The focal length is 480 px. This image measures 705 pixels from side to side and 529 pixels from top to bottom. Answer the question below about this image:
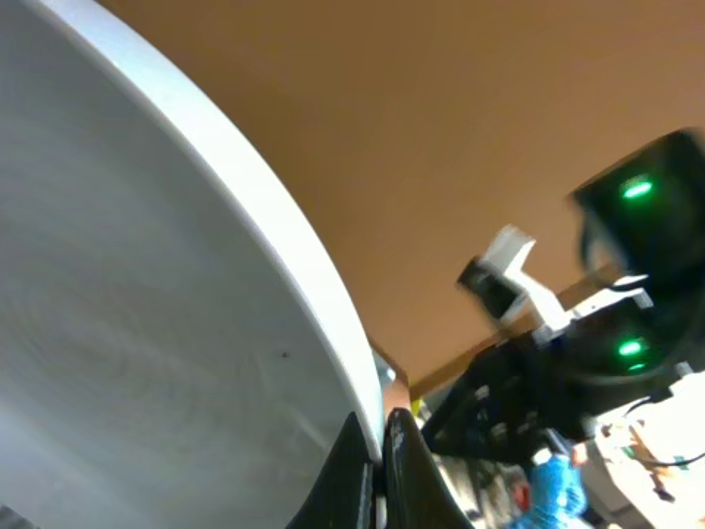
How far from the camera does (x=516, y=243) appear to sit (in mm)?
299

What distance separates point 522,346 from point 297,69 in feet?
1.571

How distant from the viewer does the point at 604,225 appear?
248 mm

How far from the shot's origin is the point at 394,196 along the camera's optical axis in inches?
27.24

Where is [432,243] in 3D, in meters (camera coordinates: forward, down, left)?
(0.728, -0.033, -0.124)

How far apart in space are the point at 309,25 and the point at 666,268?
1.623 ft

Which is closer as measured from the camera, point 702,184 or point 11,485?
point 11,485

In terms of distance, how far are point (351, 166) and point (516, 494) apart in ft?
8.652

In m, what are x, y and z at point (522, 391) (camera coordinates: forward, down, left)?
(0.256, 0.070, -0.094)

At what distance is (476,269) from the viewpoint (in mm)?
312

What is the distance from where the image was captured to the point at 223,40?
59.2 cm

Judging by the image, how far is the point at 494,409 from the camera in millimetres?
263

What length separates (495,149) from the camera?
654 mm

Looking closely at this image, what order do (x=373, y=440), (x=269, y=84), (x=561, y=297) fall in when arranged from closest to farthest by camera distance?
1. (x=373, y=440)
2. (x=269, y=84)
3. (x=561, y=297)

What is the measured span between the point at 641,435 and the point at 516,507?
32.49 inches

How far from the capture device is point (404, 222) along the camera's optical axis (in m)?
0.713

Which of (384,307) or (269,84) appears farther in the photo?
(384,307)

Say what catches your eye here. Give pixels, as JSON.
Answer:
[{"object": "plate", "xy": [91, 296]}]
